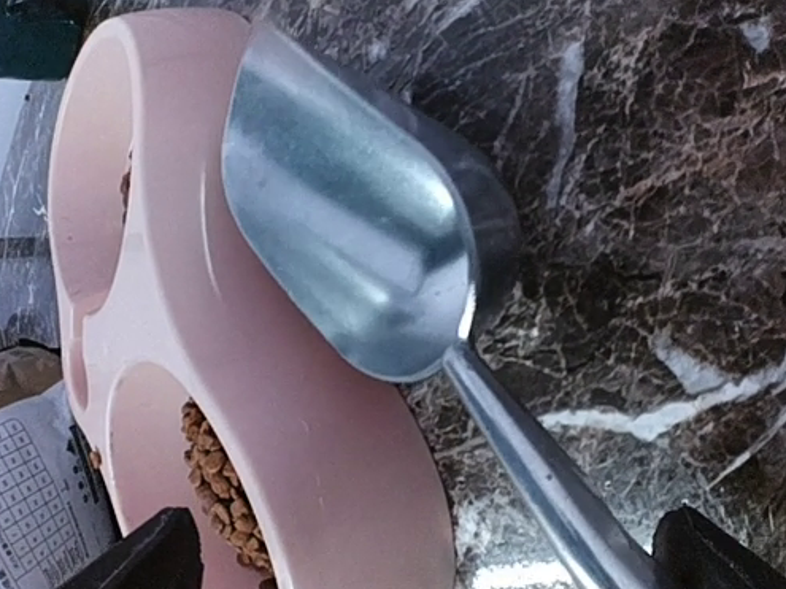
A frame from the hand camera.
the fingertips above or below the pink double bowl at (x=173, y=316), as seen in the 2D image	below
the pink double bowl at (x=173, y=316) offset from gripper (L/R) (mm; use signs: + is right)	-75
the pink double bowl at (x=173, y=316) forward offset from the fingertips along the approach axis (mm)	66
